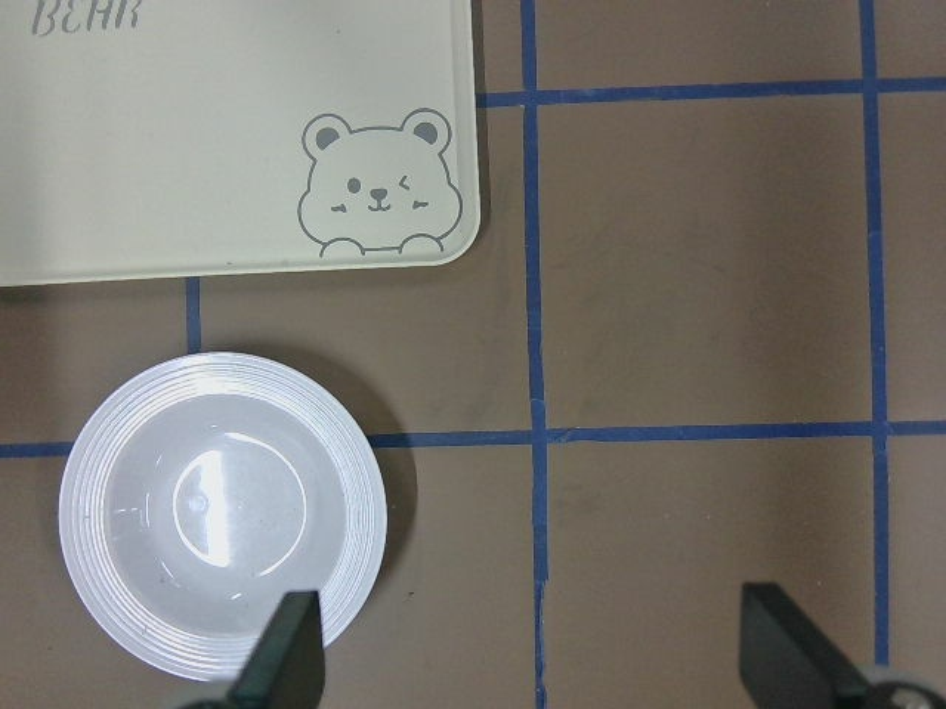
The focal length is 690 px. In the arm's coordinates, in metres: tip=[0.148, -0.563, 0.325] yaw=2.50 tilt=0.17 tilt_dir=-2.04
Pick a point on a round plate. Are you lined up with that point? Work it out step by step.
Round plate: at (225, 491)
Spot straight below the gripper: (509, 461)
Error right in the image ≈ -0.200 m
Error up in the image ≈ -0.016 m
Image right, in the arm's axes = (cos(yaw), sin(yaw)) = (cos(2.50), sin(2.50)) = (-0.801, 0.598)
Image up, in the arm's axes = (-sin(yaw), cos(yaw)) = (-0.598, -0.801)
Move = error right · image right + error up · image up = -0.200 · (-0.801, 0.598) + (-0.016) · (-0.598, -0.801) = (0.170, -0.107) m
Target = tip + move = (0.148, -0.563) + (0.170, -0.107) = (0.318, -0.670) m
Length of the move = √(0.170² + (-0.107)²) = 0.201 m
Lined up (within 0.02 m)? 0.201 ≥ 0.02, so no
